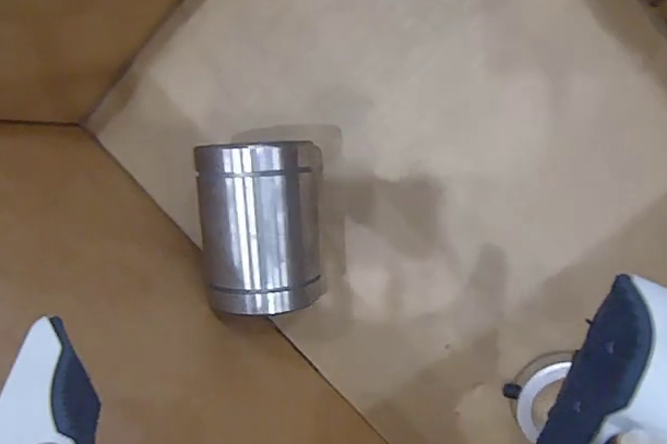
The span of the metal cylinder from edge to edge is 5.1 cm.
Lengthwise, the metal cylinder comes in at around 7.3 cm.
